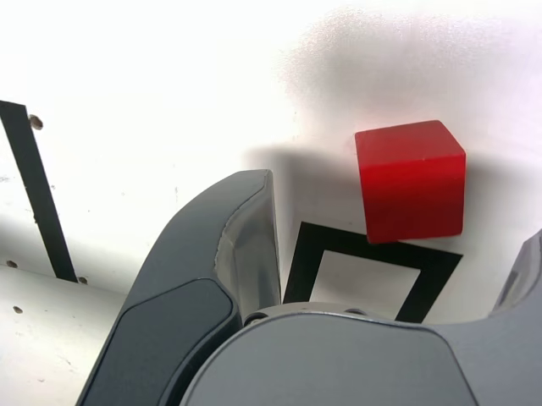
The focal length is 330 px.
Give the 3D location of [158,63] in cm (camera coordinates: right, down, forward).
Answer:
(-5.5, -7.0, 16.5)

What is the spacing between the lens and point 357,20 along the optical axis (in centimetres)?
14.0

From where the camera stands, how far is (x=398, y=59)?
5.72 inches

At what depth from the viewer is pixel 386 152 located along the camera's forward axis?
0.135 metres

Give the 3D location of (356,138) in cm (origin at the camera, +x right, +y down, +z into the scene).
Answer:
(4.2, -3.1, 15.8)

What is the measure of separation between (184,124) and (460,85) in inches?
5.37

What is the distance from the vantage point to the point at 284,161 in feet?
0.596

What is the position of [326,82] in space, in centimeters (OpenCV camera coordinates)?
(2.7, -5.7, 15.6)

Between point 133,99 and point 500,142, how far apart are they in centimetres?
18.7

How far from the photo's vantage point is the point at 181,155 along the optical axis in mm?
191

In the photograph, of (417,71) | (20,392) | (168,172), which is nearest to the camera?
(417,71)

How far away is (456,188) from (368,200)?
3.3 cm

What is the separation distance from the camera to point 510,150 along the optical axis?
0.518 ft

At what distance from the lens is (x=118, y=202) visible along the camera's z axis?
0.219 metres

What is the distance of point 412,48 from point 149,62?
12.5 centimetres

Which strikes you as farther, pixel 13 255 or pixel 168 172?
pixel 13 255

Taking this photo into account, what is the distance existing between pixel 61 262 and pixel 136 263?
6.9 cm

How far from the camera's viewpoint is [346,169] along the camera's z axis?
17.8 cm

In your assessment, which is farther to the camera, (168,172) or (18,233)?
(18,233)

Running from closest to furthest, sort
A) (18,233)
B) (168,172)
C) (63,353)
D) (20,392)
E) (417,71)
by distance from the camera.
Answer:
(417,71) → (168,172) → (18,233) → (63,353) → (20,392)

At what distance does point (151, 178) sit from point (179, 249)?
0.432 feet

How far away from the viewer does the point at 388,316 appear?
231mm

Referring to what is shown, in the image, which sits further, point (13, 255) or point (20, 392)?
point (20, 392)
